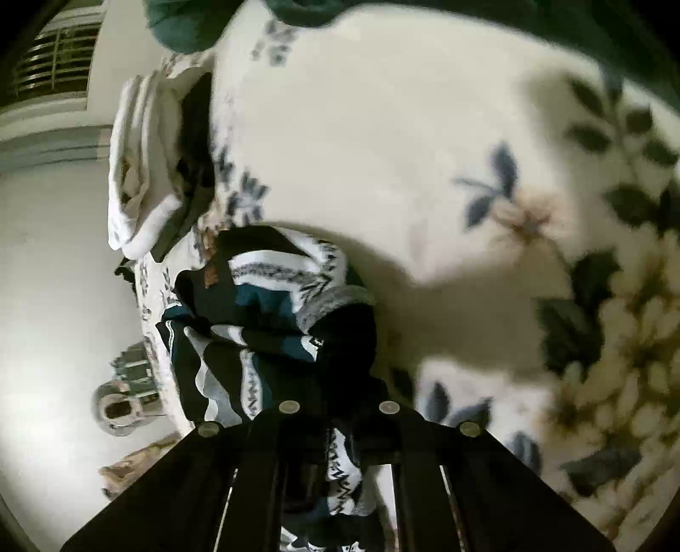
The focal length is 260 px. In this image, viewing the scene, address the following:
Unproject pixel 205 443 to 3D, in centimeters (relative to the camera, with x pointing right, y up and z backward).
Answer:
(-3.9, -4.5, -5.9)

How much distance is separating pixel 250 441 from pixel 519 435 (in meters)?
0.103

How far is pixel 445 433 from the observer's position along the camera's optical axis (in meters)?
0.066

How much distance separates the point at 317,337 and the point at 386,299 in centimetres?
3.3

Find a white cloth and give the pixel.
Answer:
[136,178]

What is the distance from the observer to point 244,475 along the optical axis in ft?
0.157

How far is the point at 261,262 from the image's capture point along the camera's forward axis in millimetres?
132

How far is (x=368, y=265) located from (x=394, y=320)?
1.04 inches

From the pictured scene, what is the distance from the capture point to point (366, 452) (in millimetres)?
67

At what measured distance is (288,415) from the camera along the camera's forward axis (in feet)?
0.246

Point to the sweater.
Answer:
(255, 314)

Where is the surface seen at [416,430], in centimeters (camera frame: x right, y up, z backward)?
(2.3, -4.2, -6.7)

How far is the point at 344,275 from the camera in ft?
0.363

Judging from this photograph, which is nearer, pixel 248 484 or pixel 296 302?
pixel 248 484

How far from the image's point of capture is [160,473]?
43 mm

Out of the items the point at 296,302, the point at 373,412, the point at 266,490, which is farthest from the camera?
the point at 296,302

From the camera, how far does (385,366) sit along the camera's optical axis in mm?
116

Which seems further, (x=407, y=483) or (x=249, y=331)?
(x=249, y=331)

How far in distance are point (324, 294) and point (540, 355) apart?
0.091m
